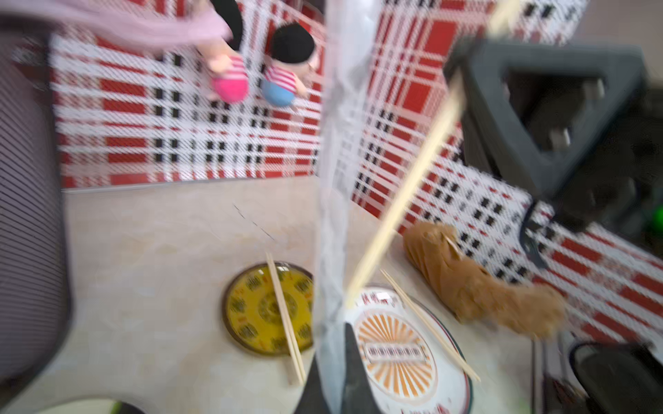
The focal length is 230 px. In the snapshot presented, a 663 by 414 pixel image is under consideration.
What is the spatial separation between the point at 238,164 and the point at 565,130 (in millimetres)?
690

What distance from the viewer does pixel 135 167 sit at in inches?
20.16

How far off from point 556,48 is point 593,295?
0.648 meters

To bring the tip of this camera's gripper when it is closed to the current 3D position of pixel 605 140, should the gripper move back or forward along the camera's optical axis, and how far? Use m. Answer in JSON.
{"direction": "forward", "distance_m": 0.017}

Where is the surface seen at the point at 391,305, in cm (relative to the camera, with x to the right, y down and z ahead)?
(9.6, 16.2, 39.8)

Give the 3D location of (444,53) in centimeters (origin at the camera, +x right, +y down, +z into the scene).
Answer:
(28.2, -36.6, 60.2)

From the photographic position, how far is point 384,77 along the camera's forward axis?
712mm

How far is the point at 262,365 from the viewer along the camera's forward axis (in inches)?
10.59

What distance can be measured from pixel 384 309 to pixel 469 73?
365 mm

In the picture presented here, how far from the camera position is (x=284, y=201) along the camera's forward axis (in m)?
0.615

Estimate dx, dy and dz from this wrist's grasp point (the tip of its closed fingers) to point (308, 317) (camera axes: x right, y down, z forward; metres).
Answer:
(-0.038, 0.103, 0.241)

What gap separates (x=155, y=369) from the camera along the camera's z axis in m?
0.235

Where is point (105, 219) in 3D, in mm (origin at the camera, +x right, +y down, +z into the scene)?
(-377, 23, 381)

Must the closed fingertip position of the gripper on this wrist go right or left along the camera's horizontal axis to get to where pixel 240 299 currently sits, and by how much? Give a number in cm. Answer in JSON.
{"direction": "left", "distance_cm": 13.2}

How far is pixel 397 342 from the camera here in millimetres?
348

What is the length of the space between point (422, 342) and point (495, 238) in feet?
1.211

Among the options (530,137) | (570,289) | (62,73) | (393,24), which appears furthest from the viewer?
(393,24)

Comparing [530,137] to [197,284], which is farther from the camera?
[197,284]

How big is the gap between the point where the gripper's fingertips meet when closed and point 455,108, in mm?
106

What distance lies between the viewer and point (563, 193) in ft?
0.390

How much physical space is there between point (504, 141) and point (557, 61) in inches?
1.33

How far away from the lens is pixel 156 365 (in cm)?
23.8

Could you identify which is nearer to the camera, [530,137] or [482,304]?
[530,137]

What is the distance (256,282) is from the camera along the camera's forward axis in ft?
1.171

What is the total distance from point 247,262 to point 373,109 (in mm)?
585

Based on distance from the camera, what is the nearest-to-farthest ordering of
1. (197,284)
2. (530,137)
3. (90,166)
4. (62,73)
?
(530,137), (197,284), (62,73), (90,166)

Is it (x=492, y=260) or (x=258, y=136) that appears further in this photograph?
(x=258, y=136)
